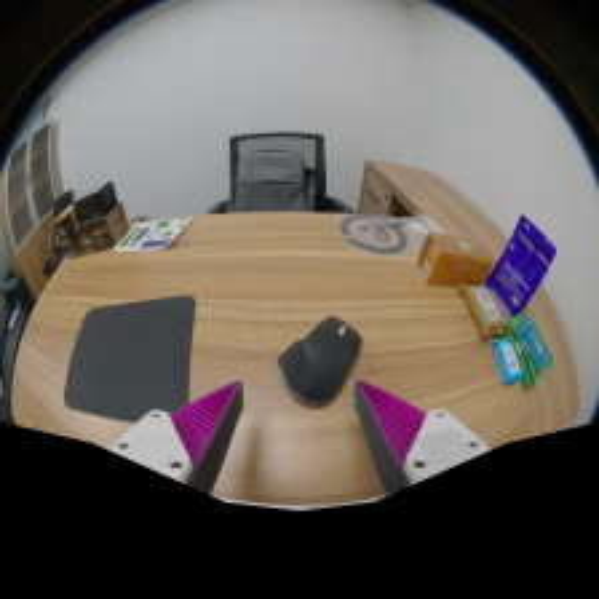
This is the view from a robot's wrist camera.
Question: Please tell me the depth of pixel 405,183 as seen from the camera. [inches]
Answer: Approx. 33.0 inches.

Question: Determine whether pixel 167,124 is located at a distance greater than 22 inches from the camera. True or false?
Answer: True.

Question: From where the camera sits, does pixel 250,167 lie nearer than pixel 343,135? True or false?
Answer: True.

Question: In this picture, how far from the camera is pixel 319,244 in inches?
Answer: Approx. 18.2 inches.

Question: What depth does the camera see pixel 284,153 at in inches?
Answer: Approx. 31.2 inches.

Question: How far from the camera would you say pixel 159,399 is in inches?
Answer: Approx. 9.0 inches.

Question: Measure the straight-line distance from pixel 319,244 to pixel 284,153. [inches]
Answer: Approx. 22.6 inches.

